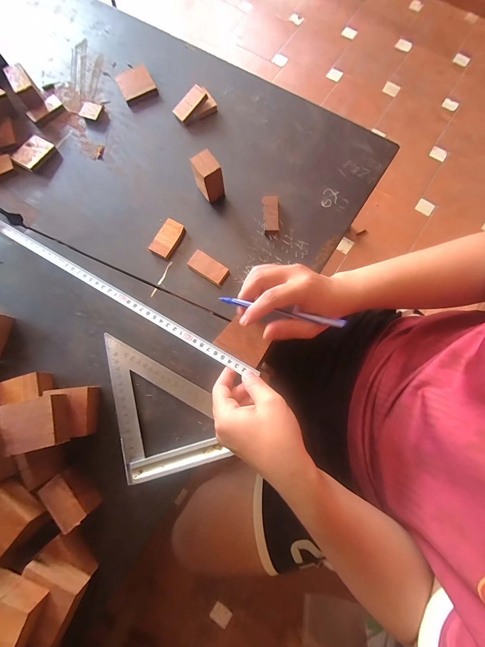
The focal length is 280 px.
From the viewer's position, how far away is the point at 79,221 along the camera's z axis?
41.3 centimetres

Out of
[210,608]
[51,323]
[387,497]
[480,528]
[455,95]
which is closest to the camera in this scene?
[480,528]

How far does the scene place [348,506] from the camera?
0.925ft

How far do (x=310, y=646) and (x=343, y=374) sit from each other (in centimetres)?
117.2

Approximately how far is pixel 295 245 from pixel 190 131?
25.7 centimetres

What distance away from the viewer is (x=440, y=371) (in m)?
0.324

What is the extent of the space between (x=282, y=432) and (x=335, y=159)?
0.404m

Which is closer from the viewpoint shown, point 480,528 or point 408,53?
point 480,528

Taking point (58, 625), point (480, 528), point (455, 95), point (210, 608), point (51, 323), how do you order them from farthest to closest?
point (455, 95) → point (210, 608) → point (51, 323) → point (58, 625) → point (480, 528)

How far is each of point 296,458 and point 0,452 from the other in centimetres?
31.1

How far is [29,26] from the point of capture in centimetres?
50.6

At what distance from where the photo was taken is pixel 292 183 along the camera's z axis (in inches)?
16.45

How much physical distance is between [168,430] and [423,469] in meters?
0.297

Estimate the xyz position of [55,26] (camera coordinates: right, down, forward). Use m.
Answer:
(-0.339, -0.537, 0.501)

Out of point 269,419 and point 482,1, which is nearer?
point 269,419

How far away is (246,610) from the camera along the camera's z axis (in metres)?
1.021

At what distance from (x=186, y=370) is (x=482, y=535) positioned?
32.3 cm

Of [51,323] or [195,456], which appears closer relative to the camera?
[195,456]

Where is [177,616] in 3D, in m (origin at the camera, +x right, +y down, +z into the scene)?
(-0.237, 1.064, 1.007)

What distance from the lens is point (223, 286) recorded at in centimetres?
38.7

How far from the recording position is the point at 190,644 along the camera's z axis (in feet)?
3.249

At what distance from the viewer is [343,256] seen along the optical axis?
129.8 centimetres

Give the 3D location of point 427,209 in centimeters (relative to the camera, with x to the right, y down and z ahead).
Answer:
(88.6, -54.6, 132.7)
